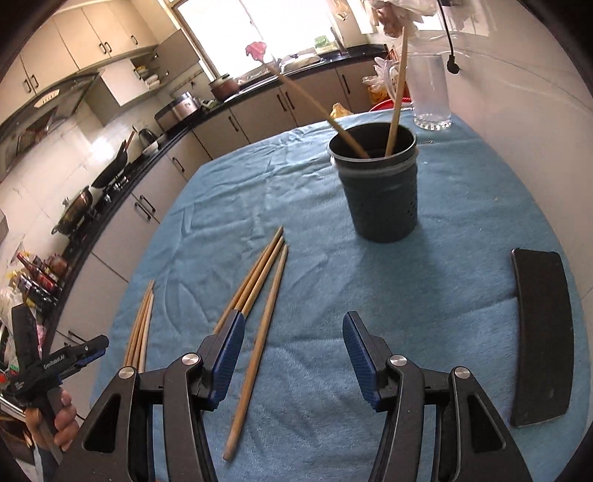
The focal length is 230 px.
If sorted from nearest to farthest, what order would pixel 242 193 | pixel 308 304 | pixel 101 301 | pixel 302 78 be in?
pixel 308 304 < pixel 242 193 < pixel 101 301 < pixel 302 78

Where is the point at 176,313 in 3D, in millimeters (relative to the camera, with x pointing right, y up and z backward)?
(-159, -77, -278)

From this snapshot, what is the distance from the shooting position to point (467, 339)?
132 millimetres

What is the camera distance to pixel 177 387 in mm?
60

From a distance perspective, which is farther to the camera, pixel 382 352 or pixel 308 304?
pixel 308 304

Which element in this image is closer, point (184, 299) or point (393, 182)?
point (393, 182)

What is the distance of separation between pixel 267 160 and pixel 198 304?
0.326 metres

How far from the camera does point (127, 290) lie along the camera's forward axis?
14.58 inches

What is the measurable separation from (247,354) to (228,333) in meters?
0.126

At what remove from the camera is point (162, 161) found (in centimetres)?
114.6

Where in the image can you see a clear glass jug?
(430, 93)

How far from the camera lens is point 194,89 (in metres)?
1.527

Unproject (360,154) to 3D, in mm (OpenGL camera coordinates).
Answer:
(66, 98, -197)

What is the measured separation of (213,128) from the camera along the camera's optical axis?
1377 millimetres

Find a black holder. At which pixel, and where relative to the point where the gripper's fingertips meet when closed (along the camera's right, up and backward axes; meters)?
(382, 193), offset (0.074, 0.089, -0.044)

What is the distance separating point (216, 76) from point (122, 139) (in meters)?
0.997

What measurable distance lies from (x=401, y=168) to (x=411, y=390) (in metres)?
0.154

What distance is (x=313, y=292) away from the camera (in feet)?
0.723

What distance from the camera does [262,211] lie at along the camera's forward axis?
336 millimetres
